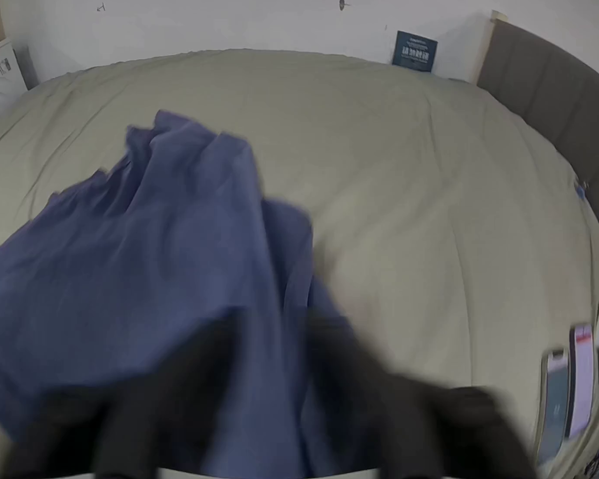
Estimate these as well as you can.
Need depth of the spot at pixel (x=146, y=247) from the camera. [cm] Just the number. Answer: 20.3
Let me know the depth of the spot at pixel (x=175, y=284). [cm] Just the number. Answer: 19.1
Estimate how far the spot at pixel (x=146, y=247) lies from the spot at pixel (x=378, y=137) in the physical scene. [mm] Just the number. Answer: 344
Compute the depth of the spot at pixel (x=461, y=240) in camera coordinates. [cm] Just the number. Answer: 25.3
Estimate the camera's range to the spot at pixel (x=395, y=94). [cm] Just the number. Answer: 46.0
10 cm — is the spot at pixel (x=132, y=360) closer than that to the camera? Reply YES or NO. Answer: NO
